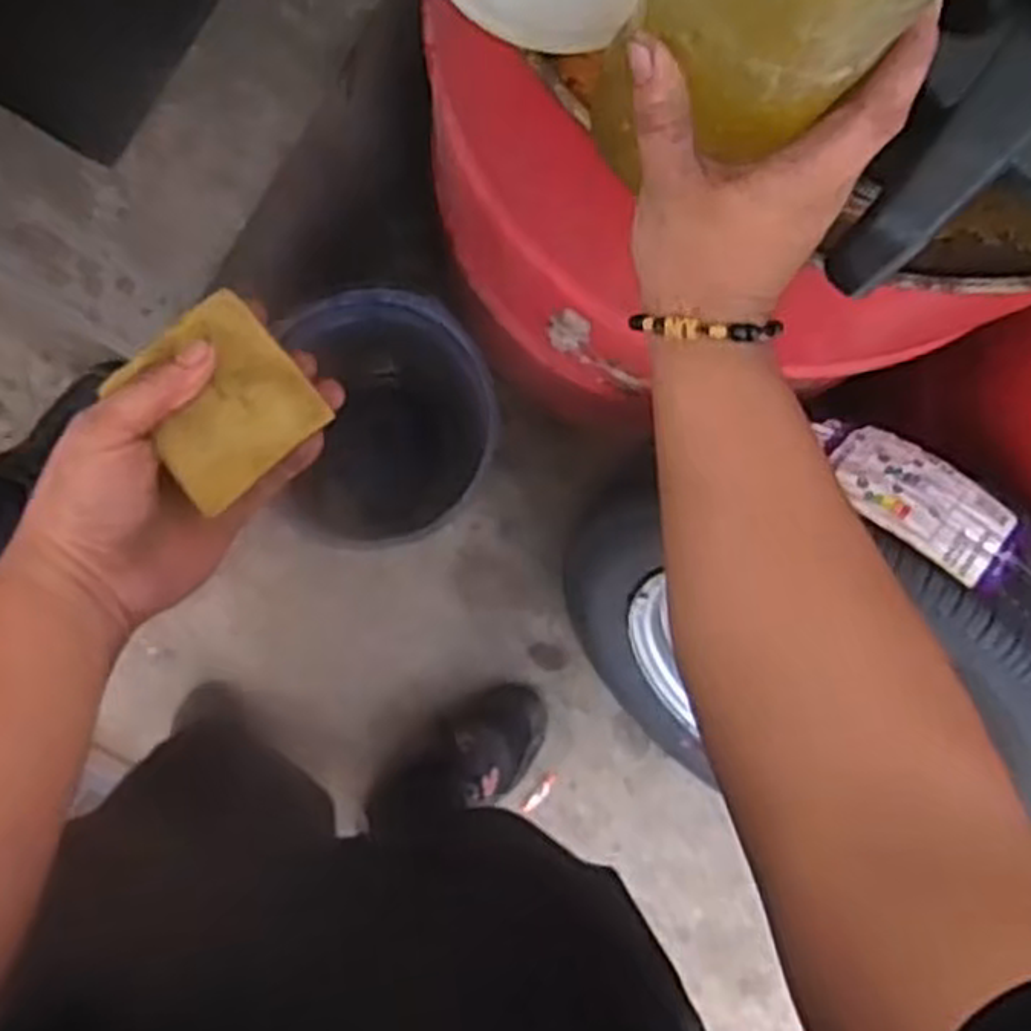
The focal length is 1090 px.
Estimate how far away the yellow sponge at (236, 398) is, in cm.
48.5
